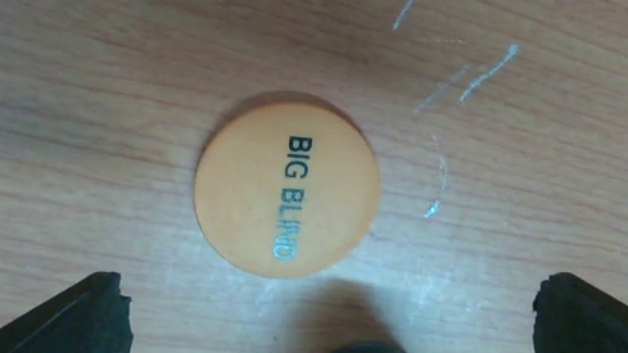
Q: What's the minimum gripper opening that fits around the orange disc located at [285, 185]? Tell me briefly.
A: About 4.8 cm.
